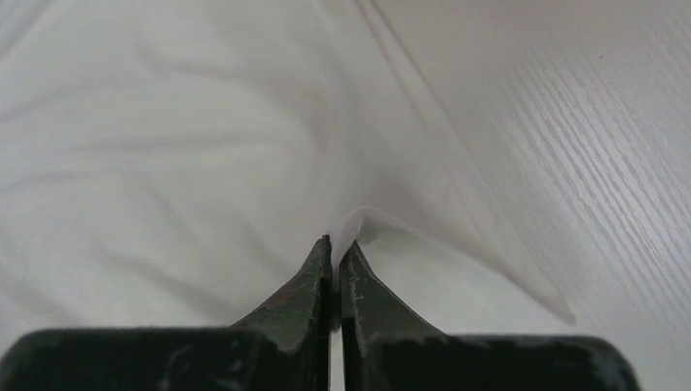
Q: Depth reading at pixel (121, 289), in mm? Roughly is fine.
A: 262 mm.
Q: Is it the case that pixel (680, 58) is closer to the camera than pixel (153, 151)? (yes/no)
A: Yes.
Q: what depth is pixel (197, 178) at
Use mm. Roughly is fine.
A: 235 mm.
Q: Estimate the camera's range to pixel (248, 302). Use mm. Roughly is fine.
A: 239 mm.
